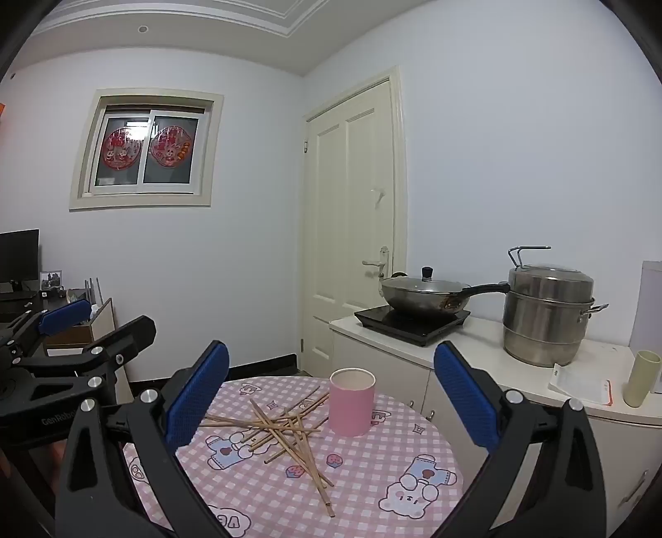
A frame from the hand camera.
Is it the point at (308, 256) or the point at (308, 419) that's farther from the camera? point at (308, 256)
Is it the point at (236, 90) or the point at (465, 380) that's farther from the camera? point at (236, 90)
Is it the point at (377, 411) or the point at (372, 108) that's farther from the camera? point at (372, 108)
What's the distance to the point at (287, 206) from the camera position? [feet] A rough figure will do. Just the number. 6
